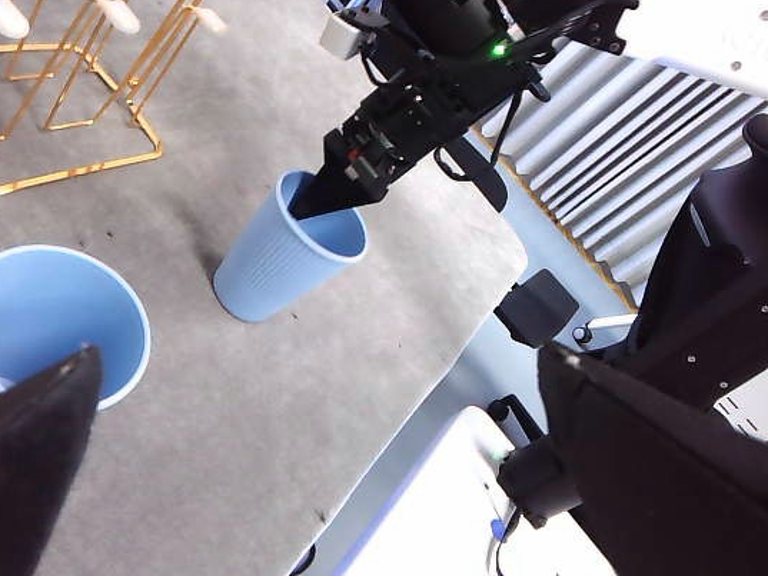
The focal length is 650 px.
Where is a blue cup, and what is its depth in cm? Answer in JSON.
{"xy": [283, 255], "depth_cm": 44.8}
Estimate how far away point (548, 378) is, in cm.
12.9
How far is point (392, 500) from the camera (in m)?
0.505
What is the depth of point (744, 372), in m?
0.541
